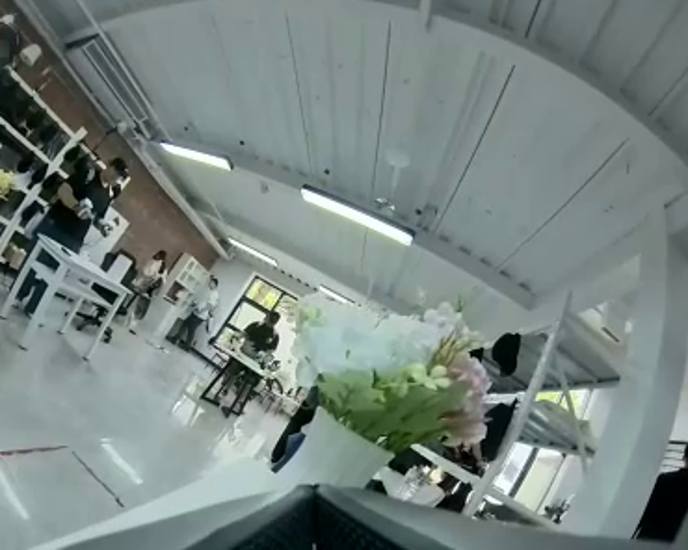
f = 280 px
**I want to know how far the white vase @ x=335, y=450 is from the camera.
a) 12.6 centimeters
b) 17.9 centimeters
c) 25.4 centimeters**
b

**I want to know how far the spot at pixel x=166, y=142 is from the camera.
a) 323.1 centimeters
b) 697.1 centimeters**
a

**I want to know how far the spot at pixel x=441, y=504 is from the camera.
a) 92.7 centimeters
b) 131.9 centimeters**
a

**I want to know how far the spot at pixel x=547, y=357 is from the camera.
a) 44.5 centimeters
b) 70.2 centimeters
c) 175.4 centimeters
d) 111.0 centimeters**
d

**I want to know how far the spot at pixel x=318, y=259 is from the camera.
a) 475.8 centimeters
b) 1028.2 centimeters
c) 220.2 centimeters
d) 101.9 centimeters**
a

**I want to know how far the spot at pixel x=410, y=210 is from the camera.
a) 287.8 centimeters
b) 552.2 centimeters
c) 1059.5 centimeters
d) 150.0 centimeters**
a

